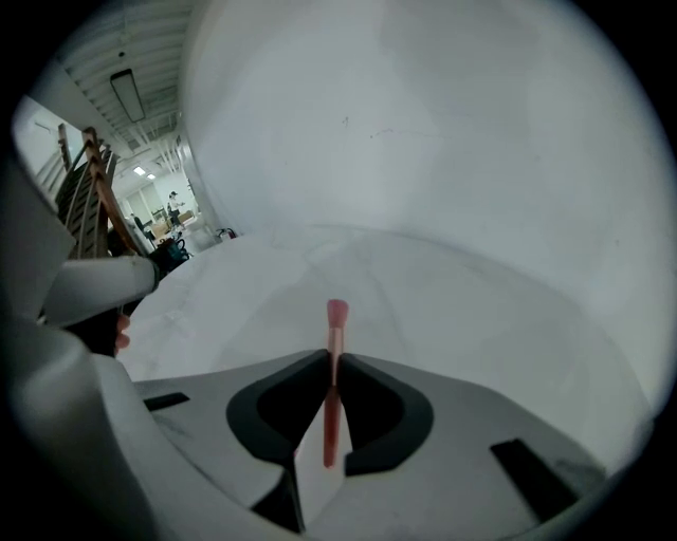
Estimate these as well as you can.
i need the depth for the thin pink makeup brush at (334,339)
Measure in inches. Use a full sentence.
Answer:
The thin pink makeup brush at (334,339) lies at roughly 4.6 inches from the camera.
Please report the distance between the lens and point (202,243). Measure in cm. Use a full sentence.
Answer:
Point (202,243) sits 231.5 centimetres from the camera.
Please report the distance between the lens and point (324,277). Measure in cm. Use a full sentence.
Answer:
In camera coordinates, point (324,277) has a depth of 22.9 centimetres.
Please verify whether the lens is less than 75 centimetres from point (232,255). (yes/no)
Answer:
yes
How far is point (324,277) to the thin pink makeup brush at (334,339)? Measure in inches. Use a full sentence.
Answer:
The vector from point (324,277) to the thin pink makeup brush at (334,339) has a length of 4.8 inches.
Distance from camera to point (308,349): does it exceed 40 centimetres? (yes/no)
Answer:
no
